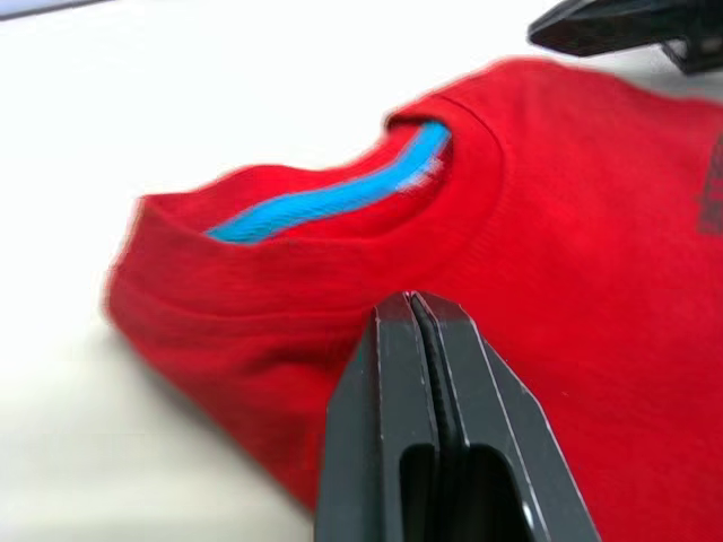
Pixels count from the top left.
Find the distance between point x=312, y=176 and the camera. I'd estimate 13.8 centimetres.
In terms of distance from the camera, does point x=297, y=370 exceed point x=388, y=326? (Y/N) Y
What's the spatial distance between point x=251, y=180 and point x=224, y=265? Straight line: 3.8 centimetres.
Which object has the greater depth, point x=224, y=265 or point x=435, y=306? Point x=224, y=265 is the farther one.
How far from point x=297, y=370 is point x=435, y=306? I'd say 3.3 centimetres.
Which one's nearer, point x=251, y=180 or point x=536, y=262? Point x=536, y=262 is the nearer one.
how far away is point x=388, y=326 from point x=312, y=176 It comes to 7.9 centimetres.
